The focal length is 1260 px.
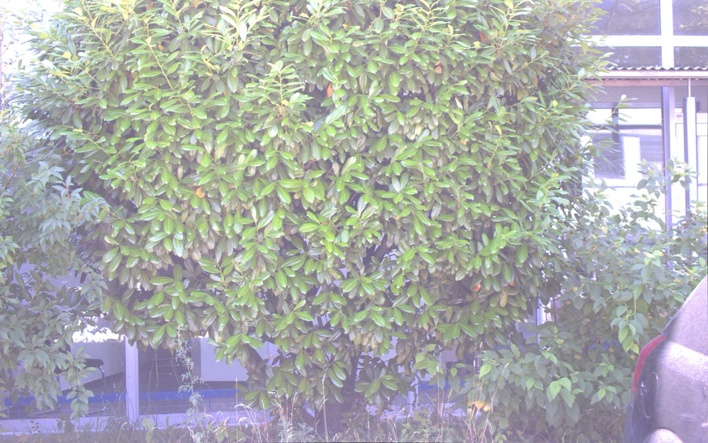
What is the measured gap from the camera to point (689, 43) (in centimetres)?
1131

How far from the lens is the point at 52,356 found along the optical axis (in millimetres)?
6536

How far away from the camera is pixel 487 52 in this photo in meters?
6.73

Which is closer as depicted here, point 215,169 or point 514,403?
point 215,169

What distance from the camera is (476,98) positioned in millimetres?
6833

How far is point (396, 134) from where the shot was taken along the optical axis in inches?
266

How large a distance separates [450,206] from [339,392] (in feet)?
4.51

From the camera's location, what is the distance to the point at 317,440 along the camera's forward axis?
21.2 ft

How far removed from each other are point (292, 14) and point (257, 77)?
0.38 m

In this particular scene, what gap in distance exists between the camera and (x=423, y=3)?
22.7ft

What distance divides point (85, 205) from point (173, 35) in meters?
1.00

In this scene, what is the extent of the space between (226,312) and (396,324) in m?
0.95

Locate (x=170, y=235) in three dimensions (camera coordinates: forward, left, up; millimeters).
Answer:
(6663, 956, -96)

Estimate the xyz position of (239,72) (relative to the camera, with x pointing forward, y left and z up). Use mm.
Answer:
(6638, 592, 751)

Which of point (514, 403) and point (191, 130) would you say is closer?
point (191, 130)

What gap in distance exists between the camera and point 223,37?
6.78 m

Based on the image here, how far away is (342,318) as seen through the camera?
693 centimetres

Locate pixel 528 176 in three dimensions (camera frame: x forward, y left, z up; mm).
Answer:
(7105, -997, 224)

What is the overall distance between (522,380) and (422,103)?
1605mm

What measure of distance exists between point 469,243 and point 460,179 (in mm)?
457

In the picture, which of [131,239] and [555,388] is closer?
[131,239]
